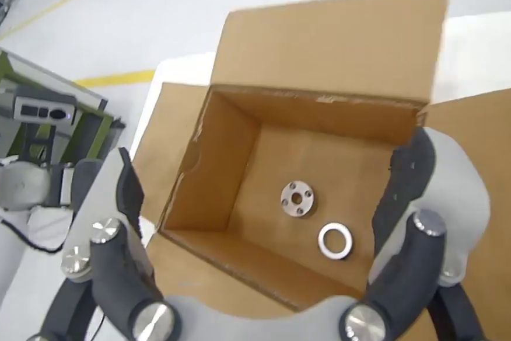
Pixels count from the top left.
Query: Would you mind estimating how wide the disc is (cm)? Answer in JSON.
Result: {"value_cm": 5.6}
